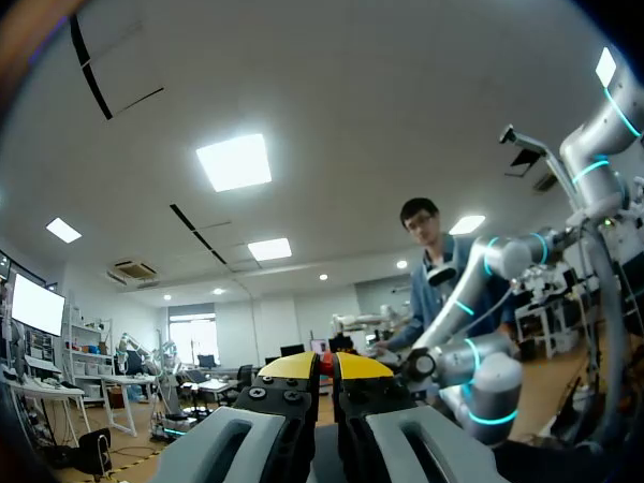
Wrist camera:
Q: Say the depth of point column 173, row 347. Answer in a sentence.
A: The depth of point column 173, row 347 is 2.62 m.
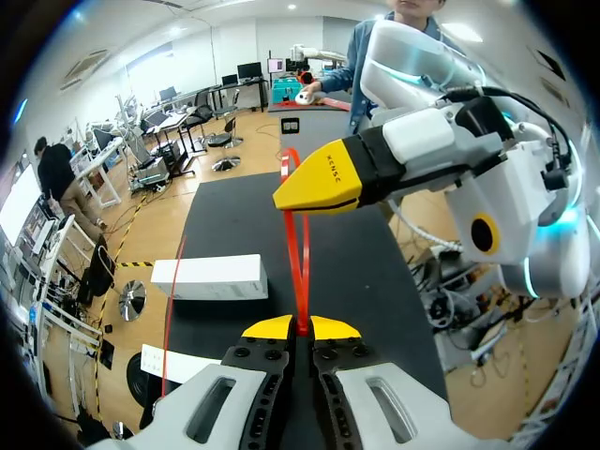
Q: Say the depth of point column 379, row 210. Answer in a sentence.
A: The depth of point column 379, row 210 is 0.66 m.
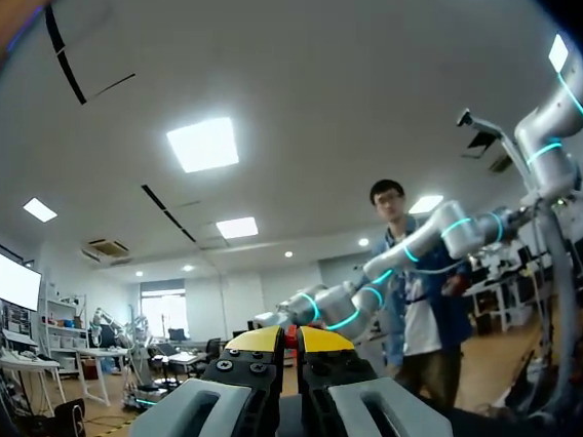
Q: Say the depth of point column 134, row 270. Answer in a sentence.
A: The depth of point column 134, row 270 is 3.94 m.
